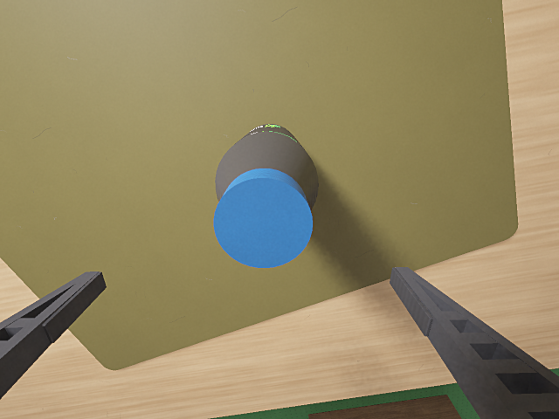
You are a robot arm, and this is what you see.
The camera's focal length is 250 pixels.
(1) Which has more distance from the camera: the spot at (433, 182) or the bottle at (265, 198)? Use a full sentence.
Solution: Of the two, the bottle at (265, 198) and the spot at (433, 182), the farther is the spot at (433, 182).
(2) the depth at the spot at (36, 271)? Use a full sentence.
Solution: The depth of the spot at (36, 271) is 24.1 cm.
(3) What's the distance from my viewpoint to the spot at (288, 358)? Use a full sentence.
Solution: The spot at (288, 358) lies at roughly 29.1 cm from the camera.
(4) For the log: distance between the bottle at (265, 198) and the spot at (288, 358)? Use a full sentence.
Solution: The distance from the bottle at (265, 198) to the spot at (288, 358) is 27.9 cm.
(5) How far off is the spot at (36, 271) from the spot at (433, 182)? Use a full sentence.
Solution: The distance of the spot at (433, 182) from the spot at (36, 271) is about 37.3 cm.
